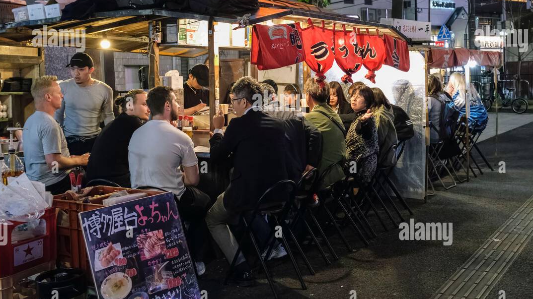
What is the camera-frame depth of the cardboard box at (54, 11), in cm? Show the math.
Opposite edges: (44, 6), (62, 7)
Actual size across the view ≈ 22.7 cm
Size in pixels = √((62 - 44)² + (7 - 6)²) = 18 px
Focal length ≈ 530 px
Depth = focal length · actual size / size in pixels = 530 · 22.7 / 18 = 668.4 cm
